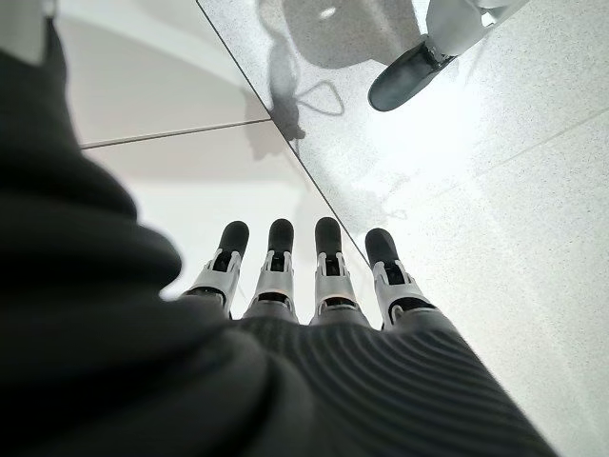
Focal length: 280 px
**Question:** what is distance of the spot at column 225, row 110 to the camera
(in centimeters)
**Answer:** 35.5 centimetres

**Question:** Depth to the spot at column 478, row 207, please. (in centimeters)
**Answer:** 52.3 centimetres

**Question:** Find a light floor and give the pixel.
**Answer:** column 495, row 190

